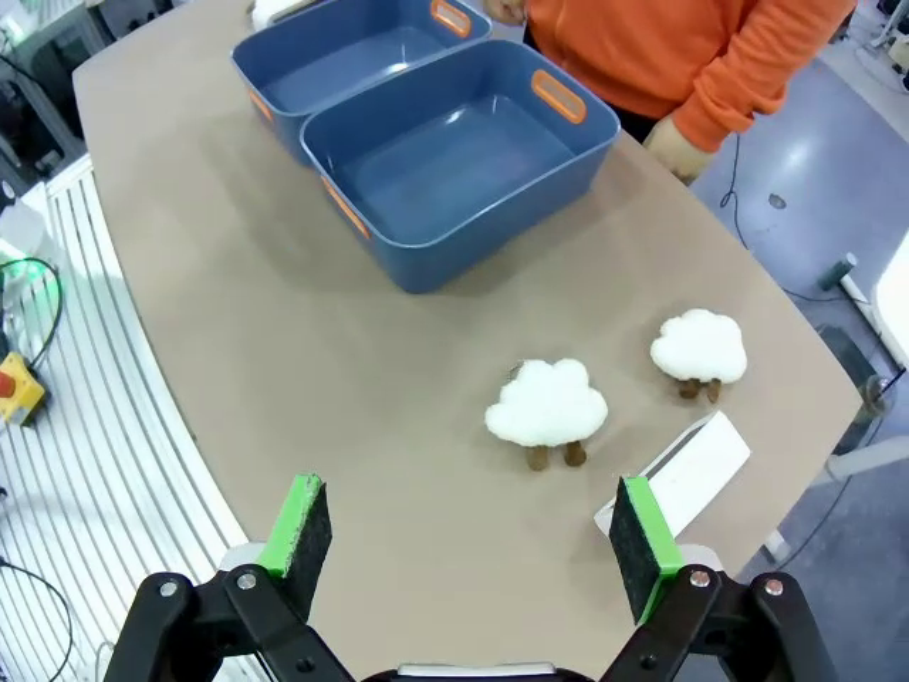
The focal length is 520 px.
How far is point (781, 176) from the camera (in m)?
1.744
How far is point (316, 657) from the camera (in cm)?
7.3
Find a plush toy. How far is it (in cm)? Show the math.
Position in the image: (547, 408)
Edges: (514, 378), (583, 440)
Apparent size = sqrt((583 - 514)^2 + (440 - 378)^2) = 93 px
Actual size: about 7.9 cm
Depth = focal length * actual size / apparent size = 520 * 7.9 / 93 = 44.2 cm
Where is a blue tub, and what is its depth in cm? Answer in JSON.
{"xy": [449, 157], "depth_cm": 55.4}
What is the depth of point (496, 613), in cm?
39.3
